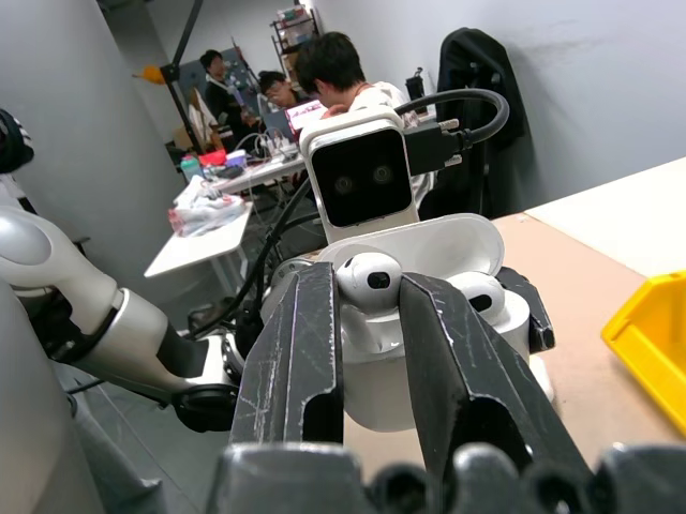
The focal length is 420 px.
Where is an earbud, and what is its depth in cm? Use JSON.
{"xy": [368, 277], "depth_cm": 9.9}
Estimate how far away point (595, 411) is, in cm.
31.8
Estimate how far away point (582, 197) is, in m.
0.68
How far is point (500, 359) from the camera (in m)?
0.07
